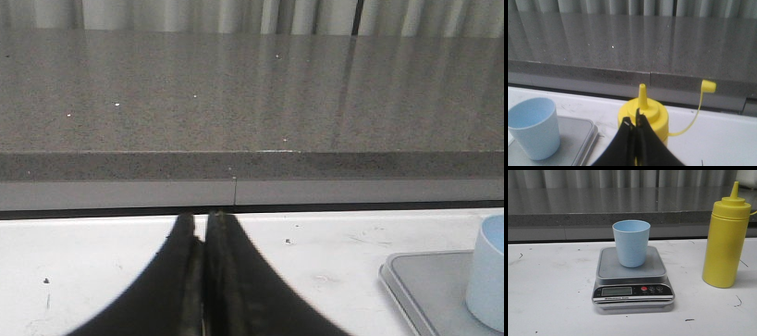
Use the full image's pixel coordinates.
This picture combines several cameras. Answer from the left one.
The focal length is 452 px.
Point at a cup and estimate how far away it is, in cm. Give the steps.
Location: (487, 275)
Edge pixels: (485, 219), (485, 324)
Apparent size = 324 − 219 = 105 px
Physical size ≈ 9.2 cm
Distance from the camera = focal length × physical size ÷ apparent size = 452 × 9.2 ÷ 105 = 39.6 cm
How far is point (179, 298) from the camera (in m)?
0.078
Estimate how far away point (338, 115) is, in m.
0.671
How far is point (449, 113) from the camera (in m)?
0.695
